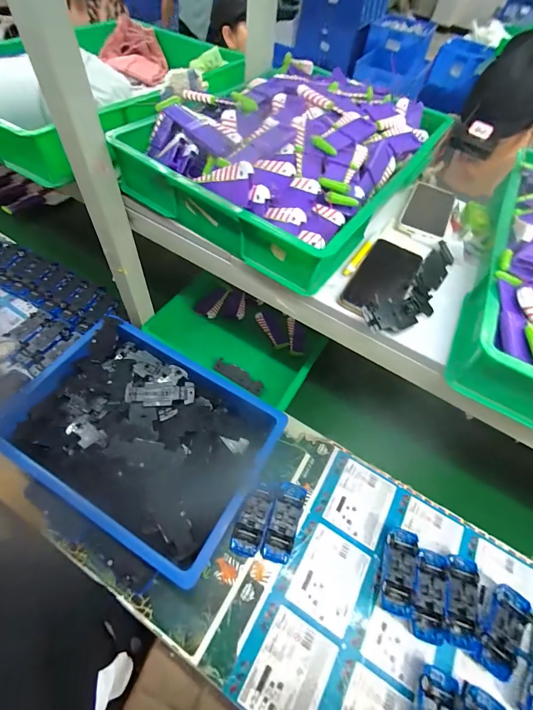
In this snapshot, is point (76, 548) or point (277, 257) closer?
point (277, 257)

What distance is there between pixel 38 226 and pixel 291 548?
1183 millimetres

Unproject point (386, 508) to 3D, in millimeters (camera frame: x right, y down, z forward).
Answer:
(235, 301, 642)

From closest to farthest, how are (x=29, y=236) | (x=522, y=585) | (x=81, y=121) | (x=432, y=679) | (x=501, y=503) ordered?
(x=81, y=121)
(x=432, y=679)
(x=522, y=585)
(x=501, y=503)
(x=29, y=236)

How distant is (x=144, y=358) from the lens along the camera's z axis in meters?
0.687

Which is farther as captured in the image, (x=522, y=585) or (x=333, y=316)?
(x=522, y=585)

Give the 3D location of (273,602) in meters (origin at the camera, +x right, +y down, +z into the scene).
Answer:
(0.011, 0.415, 0.549)

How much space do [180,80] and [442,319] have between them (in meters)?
0.571

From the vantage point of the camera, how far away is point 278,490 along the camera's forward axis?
0.606 metres

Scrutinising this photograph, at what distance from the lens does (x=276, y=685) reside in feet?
1.626

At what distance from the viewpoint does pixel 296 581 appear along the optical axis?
22.42 inches

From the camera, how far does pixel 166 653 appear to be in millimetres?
827

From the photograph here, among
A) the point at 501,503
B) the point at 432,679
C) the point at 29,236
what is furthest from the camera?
the point at 29,236

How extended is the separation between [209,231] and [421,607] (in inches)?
27.14

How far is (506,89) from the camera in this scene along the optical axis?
721mm

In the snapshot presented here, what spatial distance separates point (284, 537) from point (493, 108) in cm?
102.3

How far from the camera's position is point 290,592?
55.7 centimetres

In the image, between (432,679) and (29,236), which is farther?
(29,236)

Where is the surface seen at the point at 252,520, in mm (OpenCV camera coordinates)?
(-25, 297, 588)

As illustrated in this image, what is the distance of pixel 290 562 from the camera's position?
1.915 ft

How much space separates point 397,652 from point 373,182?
74.0cm

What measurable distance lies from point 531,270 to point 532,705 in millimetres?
634

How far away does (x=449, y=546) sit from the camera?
0.606 m
